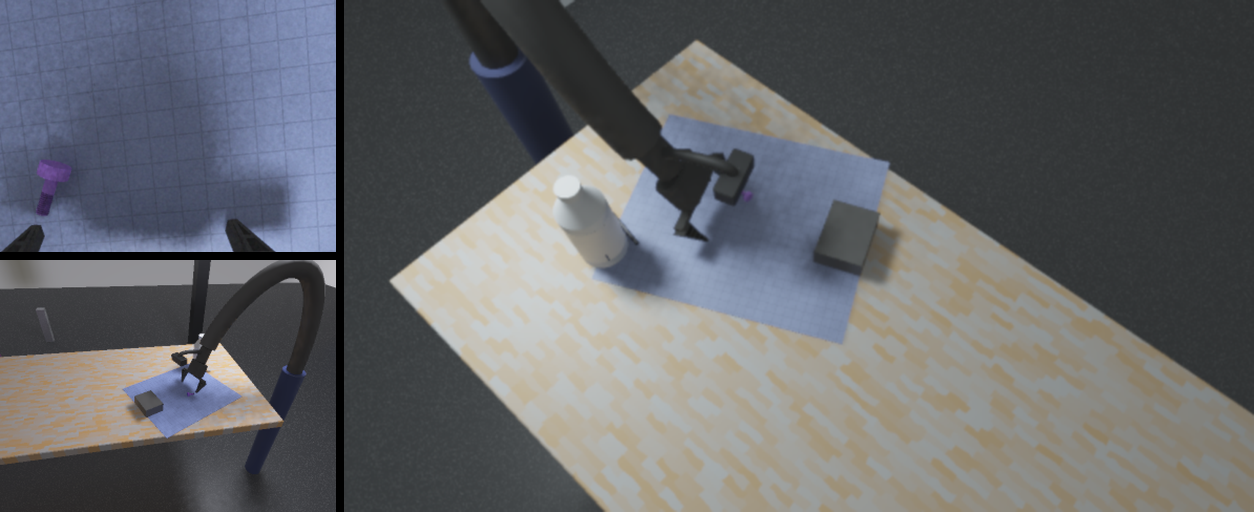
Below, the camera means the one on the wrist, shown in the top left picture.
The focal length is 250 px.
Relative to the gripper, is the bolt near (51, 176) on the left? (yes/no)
yes
